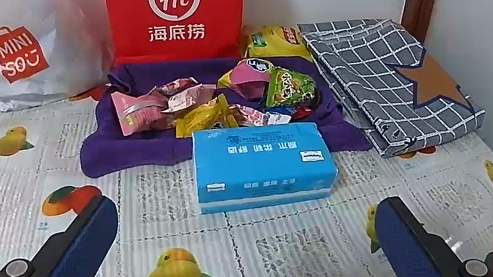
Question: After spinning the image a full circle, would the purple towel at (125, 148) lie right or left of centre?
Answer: Left

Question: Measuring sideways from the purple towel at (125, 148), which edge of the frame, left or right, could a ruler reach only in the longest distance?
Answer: Right

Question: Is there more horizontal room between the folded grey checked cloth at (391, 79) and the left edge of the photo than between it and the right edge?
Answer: Yes

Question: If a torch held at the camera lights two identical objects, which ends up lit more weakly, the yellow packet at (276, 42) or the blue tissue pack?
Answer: The yellow packet

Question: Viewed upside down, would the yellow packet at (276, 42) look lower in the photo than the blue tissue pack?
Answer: Yes

